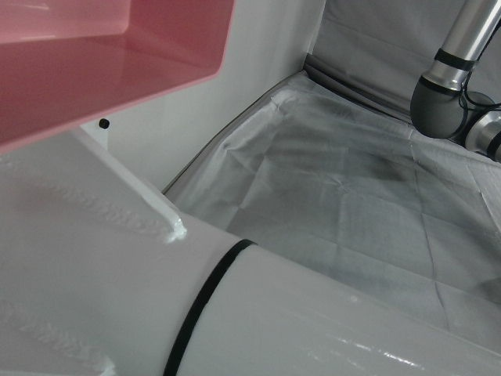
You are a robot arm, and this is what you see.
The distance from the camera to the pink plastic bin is 26.2cm.
